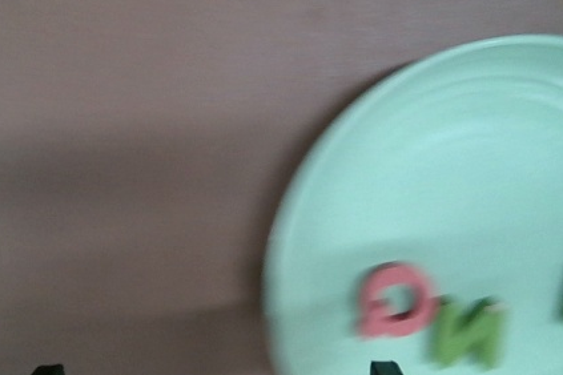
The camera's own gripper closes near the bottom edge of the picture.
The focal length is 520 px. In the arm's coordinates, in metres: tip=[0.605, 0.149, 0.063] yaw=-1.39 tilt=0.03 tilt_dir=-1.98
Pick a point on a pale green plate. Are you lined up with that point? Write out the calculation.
Pale green plate: at (507, 158)
Going straight down, the gripper lands at: (222, 299)
Error right in the image ≈ 0.123 m
Error up in the image ≈ 0.062 m
Image right, in the arm's axes = (cos(yaw), sin(yaw)) = (cos(-1.39), sin(-1.39)) = (0.180, -0.984)
Image up, in the arm's axes = (-sin(yaw), cos(yaw)) = (0.984, 0.180)
Move = error right × image right + error up × image up = 0.123 × (0.180, -0.984) + 0.062 × (0.984, 0.180) = (0.083, -0.110) m
Goal = tip + move = (0.605, 0.149) + (0.083, -0.110) = (0.688, 0.039) m
Length of the move = √(0.083² + (-0.110)²) = 0.138 m
Lined up (within 0.02 m)? 0.138 ≥ 0.02, so no
